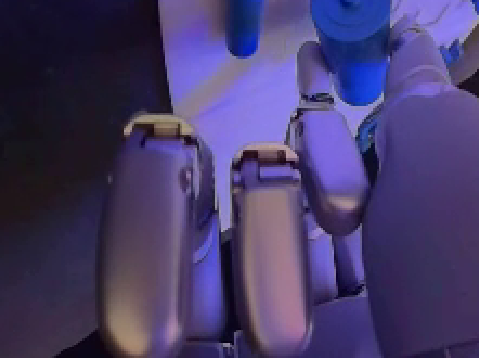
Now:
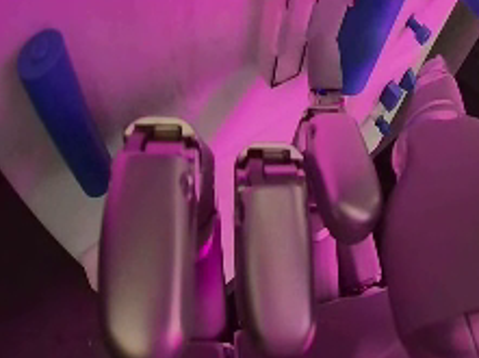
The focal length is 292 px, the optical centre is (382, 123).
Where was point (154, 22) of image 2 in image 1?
out of view
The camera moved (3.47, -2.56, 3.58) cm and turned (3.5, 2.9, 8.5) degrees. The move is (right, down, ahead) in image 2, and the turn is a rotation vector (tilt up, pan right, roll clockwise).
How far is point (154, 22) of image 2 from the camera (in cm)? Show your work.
In image 1: out of view, so can't triangulate
Depth by eye ≈ 7.6 cm
